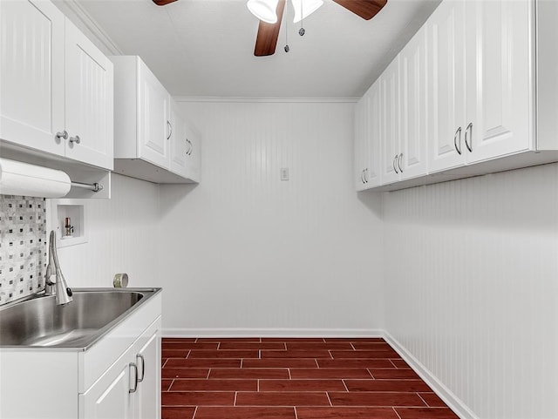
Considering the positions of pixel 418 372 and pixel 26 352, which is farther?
pixel 418 372

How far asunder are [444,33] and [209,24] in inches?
54.7

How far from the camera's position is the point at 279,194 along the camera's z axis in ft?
13.1

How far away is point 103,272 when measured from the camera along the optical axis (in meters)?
2.61

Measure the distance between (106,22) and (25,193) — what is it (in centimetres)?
160

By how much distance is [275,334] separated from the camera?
13.0 feet

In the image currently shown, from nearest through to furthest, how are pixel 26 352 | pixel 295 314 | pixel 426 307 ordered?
pixel 26 352
pixel 426 307
pixel 295 314

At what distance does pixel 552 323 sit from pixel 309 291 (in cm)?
251

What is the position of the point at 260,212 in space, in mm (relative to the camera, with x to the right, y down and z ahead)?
(-189, 26, 3986)

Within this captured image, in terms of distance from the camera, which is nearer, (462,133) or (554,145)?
(554,145)

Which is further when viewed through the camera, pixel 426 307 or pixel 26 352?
pixel 426 307

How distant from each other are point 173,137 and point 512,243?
2211mm

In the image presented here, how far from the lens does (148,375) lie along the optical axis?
1.91m

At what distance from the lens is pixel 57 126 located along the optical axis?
141 centimetres

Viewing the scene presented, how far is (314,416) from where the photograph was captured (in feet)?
7.95

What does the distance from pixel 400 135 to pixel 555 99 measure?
1.27 m

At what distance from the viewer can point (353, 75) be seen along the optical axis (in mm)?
3365

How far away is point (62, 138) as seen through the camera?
1437 mm

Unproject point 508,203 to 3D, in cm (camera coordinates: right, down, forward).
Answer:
(113, -3, 195)

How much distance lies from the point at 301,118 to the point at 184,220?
5.16 feet

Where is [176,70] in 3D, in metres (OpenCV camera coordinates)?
(-0.84, -1.15, 3.25)

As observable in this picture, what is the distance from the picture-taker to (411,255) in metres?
3.22

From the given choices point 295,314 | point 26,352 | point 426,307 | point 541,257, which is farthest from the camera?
point 295,314
